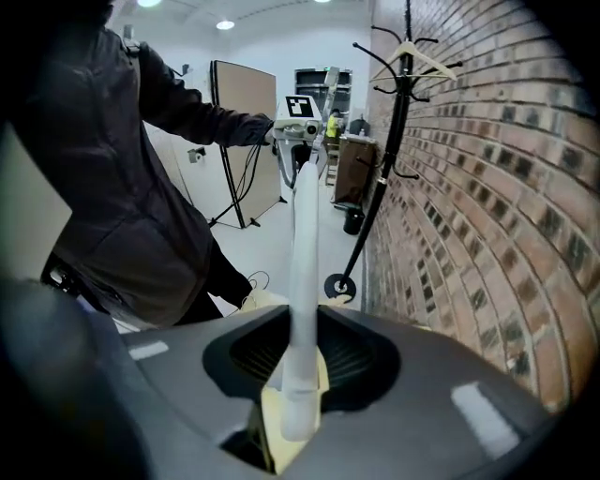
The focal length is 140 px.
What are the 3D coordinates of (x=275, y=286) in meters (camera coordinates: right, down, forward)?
(-0.240, 0.440, 1.206)

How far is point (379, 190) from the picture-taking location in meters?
0.589

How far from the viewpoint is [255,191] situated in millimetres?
1737

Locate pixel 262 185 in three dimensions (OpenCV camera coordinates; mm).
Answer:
(-529, -695, 1815)

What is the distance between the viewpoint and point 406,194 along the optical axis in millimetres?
740

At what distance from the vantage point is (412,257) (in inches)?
22.05

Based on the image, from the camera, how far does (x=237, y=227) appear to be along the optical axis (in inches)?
70.43

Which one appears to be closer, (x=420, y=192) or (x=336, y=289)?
(x=420, y=192)

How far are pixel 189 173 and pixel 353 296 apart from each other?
2227mm

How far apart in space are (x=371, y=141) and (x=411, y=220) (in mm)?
1324

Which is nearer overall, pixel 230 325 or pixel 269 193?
pixel 230 325

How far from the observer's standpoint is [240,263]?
4.550 ft

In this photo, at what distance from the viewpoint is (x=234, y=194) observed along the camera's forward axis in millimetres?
1442

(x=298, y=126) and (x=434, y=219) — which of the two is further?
(x=434, y=219)

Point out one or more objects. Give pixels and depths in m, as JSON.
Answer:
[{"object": "rack", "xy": [393, 141], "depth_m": 0.445}, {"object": "stand", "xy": [379, 192], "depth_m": 0.594}]

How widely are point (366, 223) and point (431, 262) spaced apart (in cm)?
37.4

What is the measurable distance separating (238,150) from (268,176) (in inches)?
23.86

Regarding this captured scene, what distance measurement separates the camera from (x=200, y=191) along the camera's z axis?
1514mm
